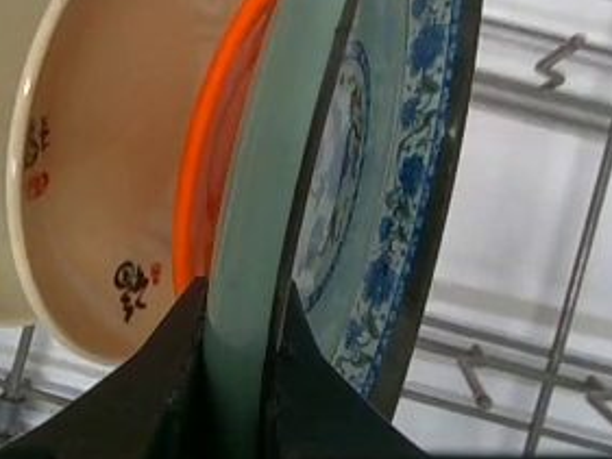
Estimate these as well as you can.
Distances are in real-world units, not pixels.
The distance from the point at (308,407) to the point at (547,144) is 28.1 centimetres.
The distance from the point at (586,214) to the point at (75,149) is 21.2 centimetres.
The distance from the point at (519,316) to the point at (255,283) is 26.6 centimetres.
